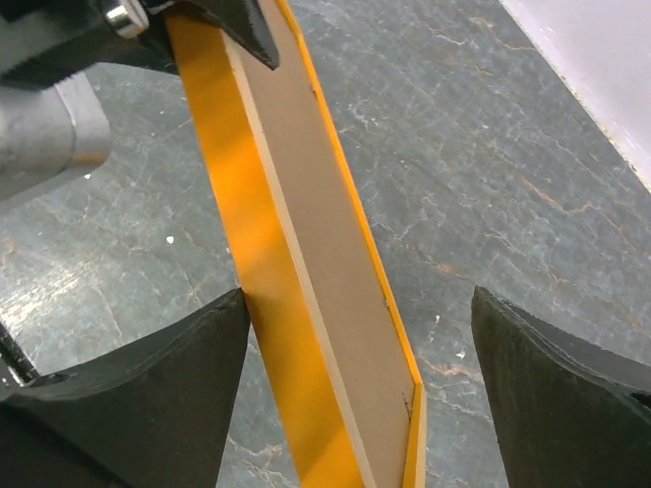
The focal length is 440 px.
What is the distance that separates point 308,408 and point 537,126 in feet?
1.832

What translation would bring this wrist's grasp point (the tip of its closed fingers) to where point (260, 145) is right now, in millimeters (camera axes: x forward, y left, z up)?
(3, 34, 51)

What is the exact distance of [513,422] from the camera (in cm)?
10.5

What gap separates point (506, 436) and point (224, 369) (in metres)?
0.078

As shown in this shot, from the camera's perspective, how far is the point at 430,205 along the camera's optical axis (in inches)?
19.92

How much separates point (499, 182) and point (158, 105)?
40.2cm

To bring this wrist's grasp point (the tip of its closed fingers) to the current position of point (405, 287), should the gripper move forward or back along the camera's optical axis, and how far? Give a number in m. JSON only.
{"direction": "forward", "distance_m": 0.327}

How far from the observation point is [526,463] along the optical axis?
0.097 meters

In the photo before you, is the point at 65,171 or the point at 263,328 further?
the point at 263,328

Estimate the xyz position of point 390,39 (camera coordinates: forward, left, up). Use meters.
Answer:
(0.552, -0.083, 0.260)

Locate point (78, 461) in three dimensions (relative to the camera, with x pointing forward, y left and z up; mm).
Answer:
(64, 34, -31)

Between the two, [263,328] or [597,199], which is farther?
[597,199]

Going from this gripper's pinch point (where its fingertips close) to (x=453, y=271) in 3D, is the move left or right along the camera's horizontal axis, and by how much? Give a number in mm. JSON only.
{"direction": "right", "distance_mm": 135}

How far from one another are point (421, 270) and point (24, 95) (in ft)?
1.482

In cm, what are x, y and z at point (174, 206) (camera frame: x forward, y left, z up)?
(45.0, 14.8, 3.7)

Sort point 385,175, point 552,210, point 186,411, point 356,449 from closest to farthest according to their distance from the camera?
point 186,411, point 356,449, point 385,175, point 552,210

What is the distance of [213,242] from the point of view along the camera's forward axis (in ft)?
1.471

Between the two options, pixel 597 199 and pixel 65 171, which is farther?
pixel 597 199

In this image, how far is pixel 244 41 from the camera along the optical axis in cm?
16.7

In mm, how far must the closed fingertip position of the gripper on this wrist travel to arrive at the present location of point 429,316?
346

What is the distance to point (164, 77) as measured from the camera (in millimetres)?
480

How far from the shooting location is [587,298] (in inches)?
20.41

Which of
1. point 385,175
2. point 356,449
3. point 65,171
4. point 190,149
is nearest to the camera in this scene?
point 65,171

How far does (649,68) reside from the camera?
52.0 cm

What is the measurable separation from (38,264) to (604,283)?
62.4 centimetres

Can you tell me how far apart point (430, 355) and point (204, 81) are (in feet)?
1.261

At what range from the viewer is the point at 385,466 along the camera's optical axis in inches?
5.96
